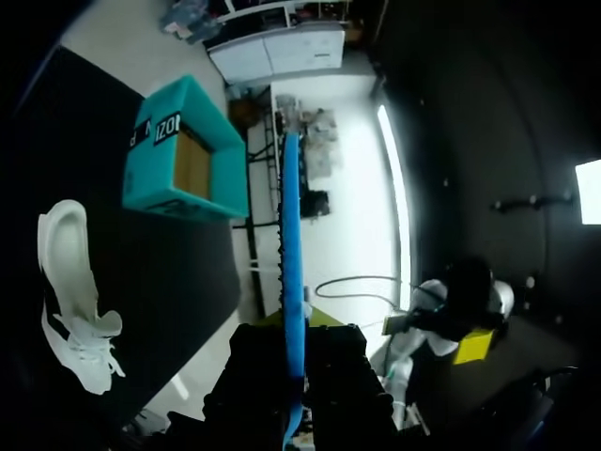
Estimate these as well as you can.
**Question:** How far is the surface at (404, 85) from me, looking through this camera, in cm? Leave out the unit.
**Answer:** 247.6

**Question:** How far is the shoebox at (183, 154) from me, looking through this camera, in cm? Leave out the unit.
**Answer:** 50.2

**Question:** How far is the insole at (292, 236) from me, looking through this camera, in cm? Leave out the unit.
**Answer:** 6.4

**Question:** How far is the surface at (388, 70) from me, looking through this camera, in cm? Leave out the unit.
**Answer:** 230.6

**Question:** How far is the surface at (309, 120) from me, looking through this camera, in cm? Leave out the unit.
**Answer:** 305.5

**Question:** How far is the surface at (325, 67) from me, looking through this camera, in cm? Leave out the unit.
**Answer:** 230.9

